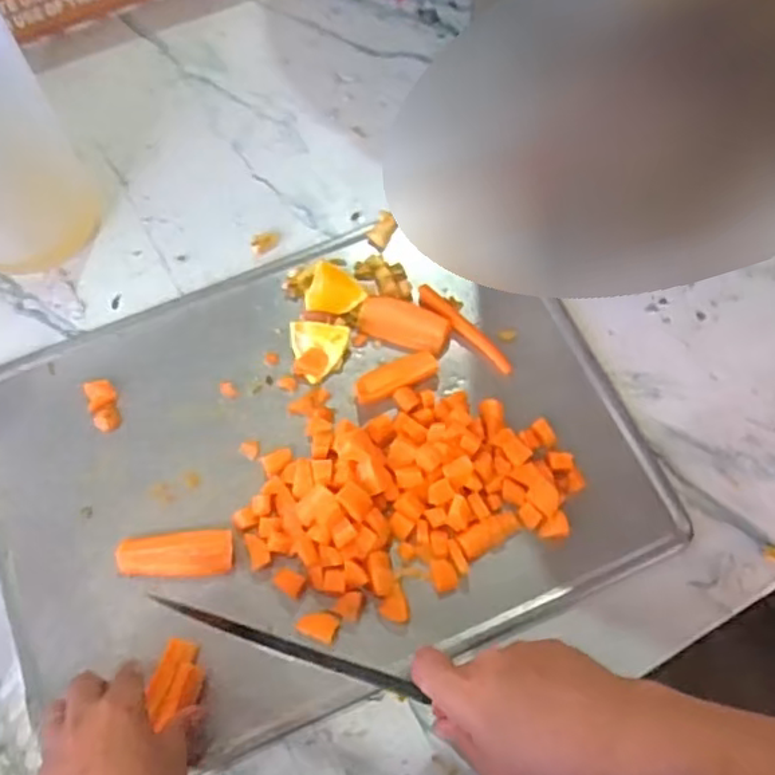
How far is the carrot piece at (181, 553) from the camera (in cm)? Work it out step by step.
Edge pixels: (115, 559), (234, 550)
Real size ~ 8.3 cm
Size in pixels = sqrt((234 - 115)**2 + (559 - 550)**2) = 119 px
Focal length ~ 760 px
Depth = focal length * real size / size in pixels = 760 * 8.3 / 119 = 53.0 cm
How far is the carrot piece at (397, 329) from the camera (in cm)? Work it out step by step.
Edge pixels: (357, 310), (449, 341)
Real size ~ 7.5 cm
Size in pixels = sqrt((449 - 357)**2 + (341 - 310)**2) = 97 px
Depth = focal length * real size / size in pixels = 760 * 7.5 / 97 = 58.8 cm
